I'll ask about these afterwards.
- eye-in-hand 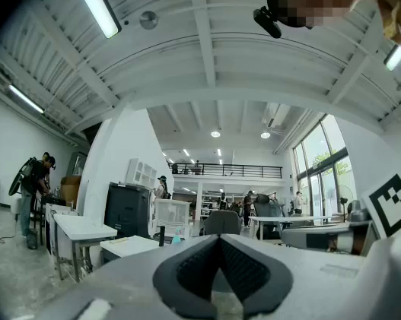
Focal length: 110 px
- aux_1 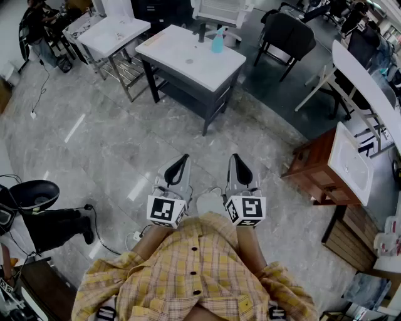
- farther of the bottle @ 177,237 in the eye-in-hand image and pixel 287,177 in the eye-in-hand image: pixel 287,177 in the eye-in-hand image
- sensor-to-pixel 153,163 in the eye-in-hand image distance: 3.9 metres
